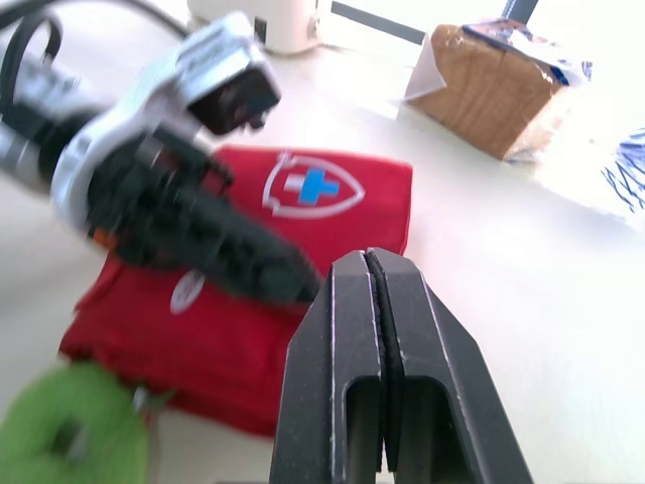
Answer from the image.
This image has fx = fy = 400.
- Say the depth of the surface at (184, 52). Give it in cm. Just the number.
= 19.2
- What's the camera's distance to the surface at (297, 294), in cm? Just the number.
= 17.4
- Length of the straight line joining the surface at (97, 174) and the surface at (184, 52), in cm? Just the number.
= 7.3
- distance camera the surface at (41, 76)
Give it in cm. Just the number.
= 19.7
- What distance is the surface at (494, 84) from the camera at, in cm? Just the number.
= 47.2
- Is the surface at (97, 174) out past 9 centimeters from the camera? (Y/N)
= Y
